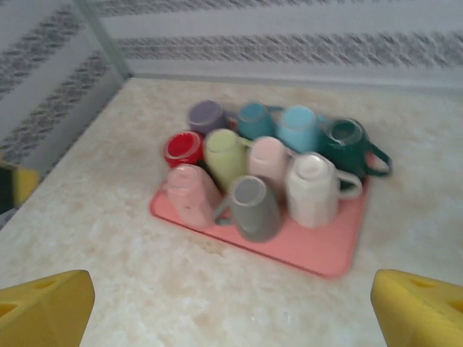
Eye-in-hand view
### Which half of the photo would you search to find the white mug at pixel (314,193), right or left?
right

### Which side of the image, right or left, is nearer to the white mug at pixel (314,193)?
right

